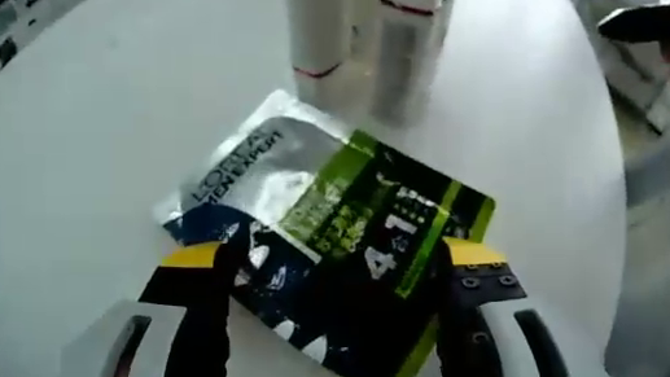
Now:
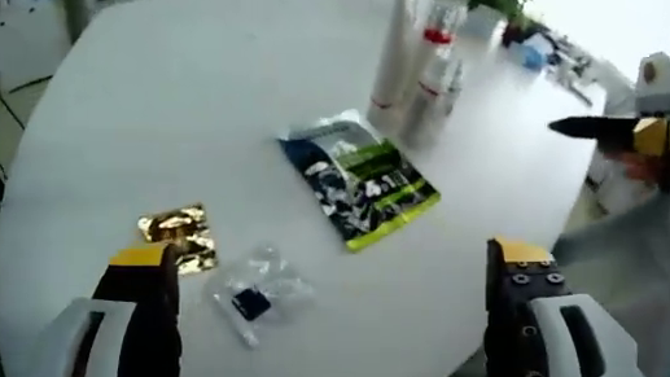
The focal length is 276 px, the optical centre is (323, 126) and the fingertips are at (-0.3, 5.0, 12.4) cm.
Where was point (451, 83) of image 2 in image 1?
out of view
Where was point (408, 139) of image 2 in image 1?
[394, 113]
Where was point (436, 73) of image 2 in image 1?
out of view
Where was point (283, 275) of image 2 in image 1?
out of view
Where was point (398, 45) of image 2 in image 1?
out of view
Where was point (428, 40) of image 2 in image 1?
out of view
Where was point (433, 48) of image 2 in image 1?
out of view
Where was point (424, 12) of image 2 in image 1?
out of view
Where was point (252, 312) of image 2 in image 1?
out of view
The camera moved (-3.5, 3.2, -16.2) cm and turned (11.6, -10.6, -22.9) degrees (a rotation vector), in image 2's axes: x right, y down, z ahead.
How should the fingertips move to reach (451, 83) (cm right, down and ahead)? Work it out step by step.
In image 1: out of view, so can't triangulate
Depth ≈ 27.9 cm
Right of the camera ≈ 14.2 cm
Down from the camera ≈ -4.8 cm
Offset = (right, down, depth) − fingertips = (14.2, -4.8, 27.9) − (-0.3, 5.0, 12.4) = (14.5, -9.8, 15.5) cm
Between the fingers? no
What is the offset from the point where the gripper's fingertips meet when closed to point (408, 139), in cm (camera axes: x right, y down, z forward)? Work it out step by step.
In image 1: (394, 113)
Lens distortion: small
Without the rotation = (394, 113) rotated by (-11.6, 10.6, 22.9) degrees = (441, 211)
Parallax in y = 211 − 139 = 72 px
Pixels from centre = 211 − 126 = 85 px
Depth = (focal length × move down − pixels from centre × move ahead) / parallax = (276 × 3.2 − 85 × (-16.2)) / 72 = (883.2 − (-1377)) / 72 = 2260.2 / 72 = 31.4 cm
Right of the camera ≈ 10.1 cm
Down from the camera ≈ 1.5 cm
Offset = (right, down, depth) − fingertips = (10.1, 1.5, 31.4) − (-0.3, 5.0, 12.4) = (10.4, -3.5, 19.0) cm
Between the fingers? no
